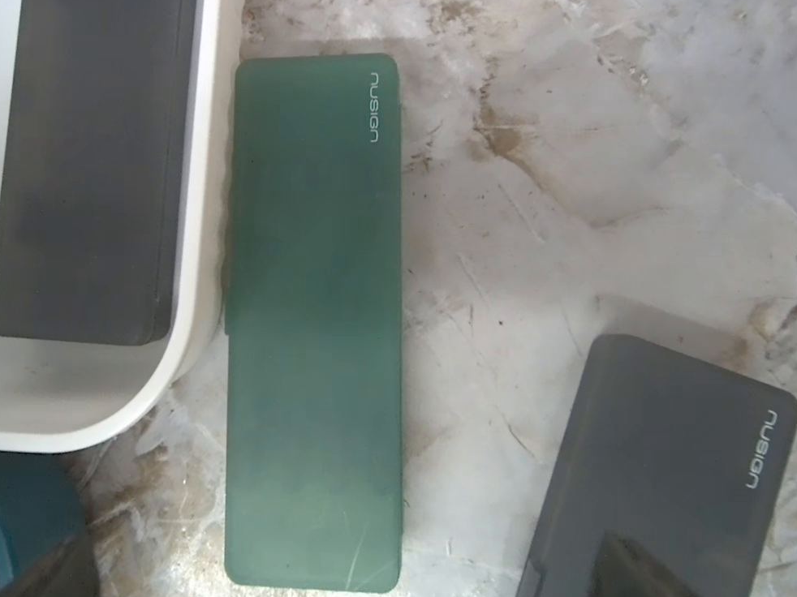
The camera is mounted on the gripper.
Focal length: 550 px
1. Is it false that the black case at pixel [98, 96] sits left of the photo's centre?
no
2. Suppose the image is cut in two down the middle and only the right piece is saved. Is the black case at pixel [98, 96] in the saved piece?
no
